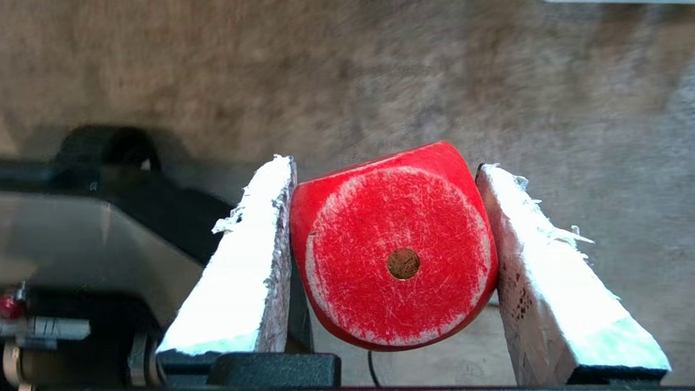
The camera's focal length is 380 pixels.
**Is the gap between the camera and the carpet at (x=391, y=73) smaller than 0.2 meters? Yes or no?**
No

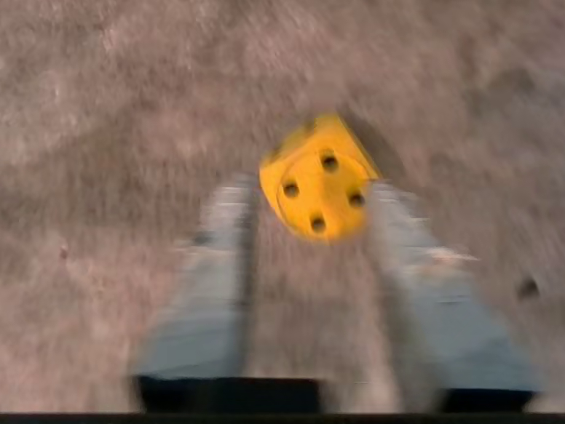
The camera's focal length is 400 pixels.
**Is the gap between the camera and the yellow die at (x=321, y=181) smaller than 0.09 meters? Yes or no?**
No

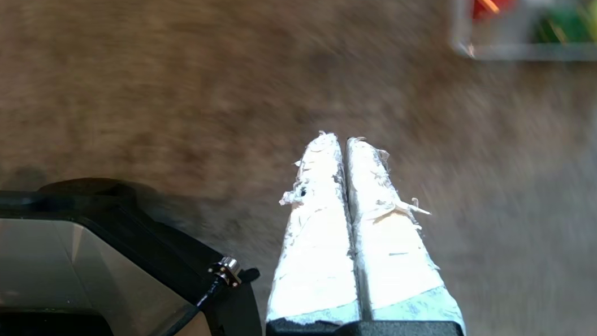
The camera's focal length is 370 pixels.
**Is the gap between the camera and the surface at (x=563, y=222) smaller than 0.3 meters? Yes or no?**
No

